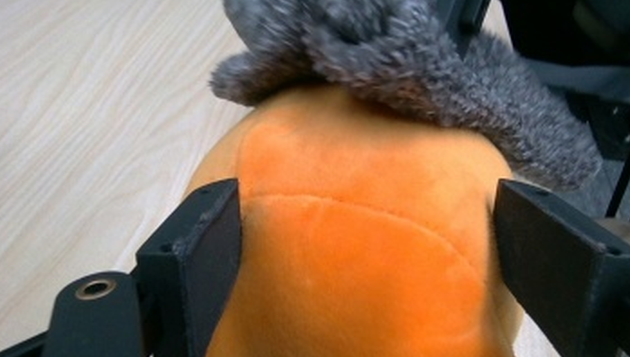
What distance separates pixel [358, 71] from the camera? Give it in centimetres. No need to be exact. Estimated at 10 centimetres.
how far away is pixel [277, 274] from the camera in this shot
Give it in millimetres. Roughly 83 millimetres.
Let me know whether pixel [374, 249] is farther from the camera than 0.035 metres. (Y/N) Y
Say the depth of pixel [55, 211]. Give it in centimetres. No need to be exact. Estimated at 23 centimetres.
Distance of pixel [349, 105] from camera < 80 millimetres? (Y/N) N
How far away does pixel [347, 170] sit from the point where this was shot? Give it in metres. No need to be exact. 0.09 metres.
